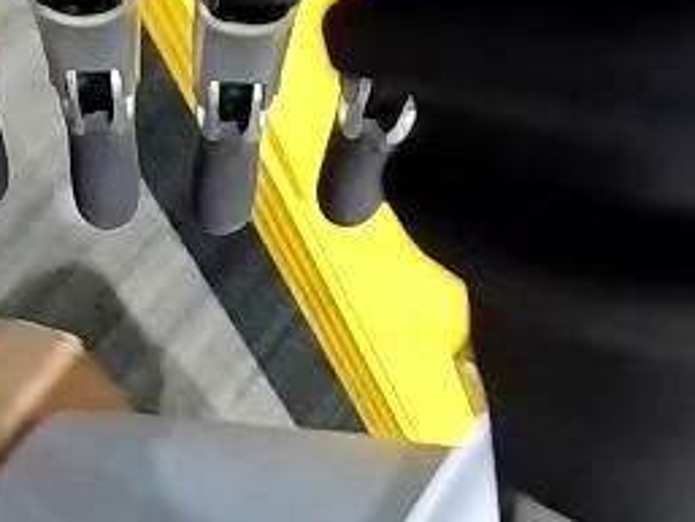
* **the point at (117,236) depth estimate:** 67 cm
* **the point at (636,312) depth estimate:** 7 cm
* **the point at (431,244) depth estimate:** 9 cm
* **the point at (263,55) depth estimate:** 13 cm
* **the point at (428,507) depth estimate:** 28 cm
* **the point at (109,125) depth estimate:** 15 cm
